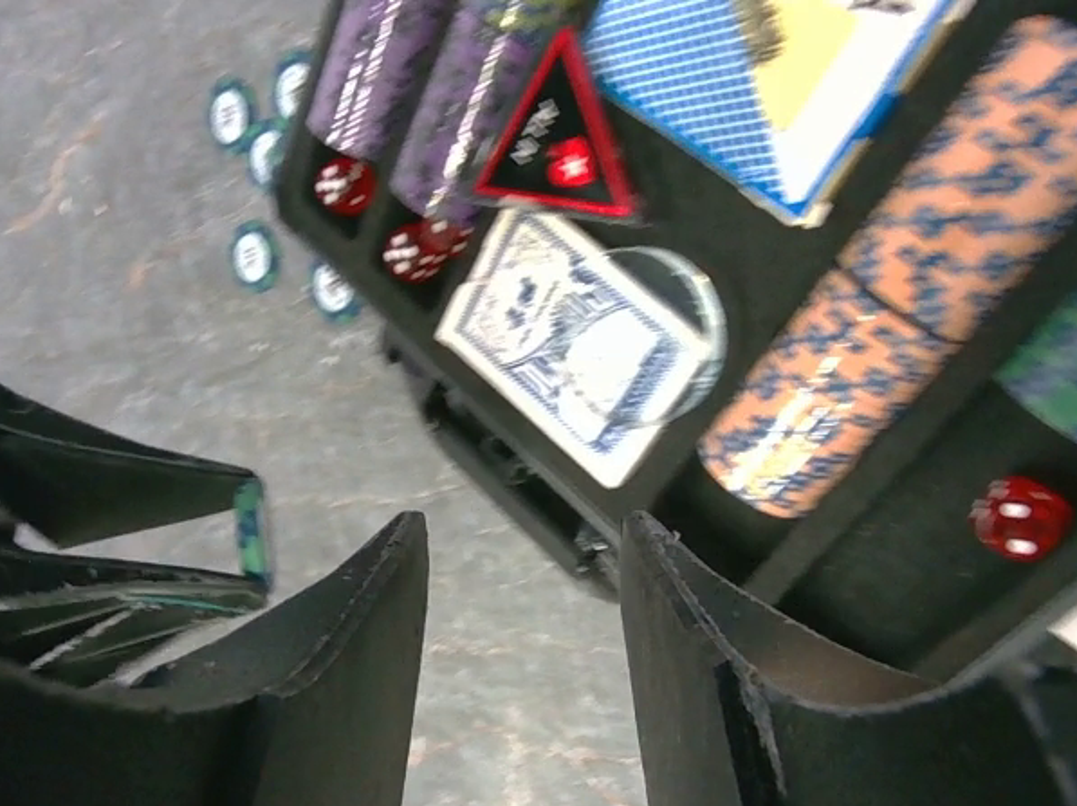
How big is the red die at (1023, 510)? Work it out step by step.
True span ≈ 2.2 cm
Endpoints: (999, 552), (1040, 484)
Span in the image = sqrt((1040 - 999)^2 + (552 - 484)^2) = 79 px
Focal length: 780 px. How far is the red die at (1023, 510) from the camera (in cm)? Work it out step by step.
Depth = focal length * true span / span in the image = 780 * 2.2 / 79 = 21.7 cm
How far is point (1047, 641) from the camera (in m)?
0.259
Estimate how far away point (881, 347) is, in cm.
20.3
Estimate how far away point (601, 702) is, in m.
0.373
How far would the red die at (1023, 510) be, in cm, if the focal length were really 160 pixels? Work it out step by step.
Depth = focal length * true span / span in the image = 160 * 2.2 / 79 = 4.5 cm
